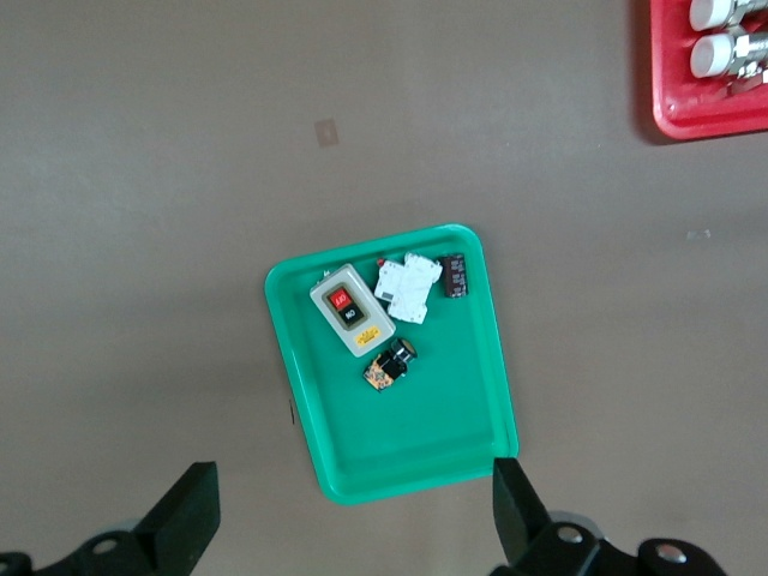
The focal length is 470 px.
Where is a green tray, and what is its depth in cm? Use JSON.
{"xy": [436, 429], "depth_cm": 62.2}
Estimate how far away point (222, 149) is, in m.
0.553
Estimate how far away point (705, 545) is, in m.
0.669
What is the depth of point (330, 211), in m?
0.569
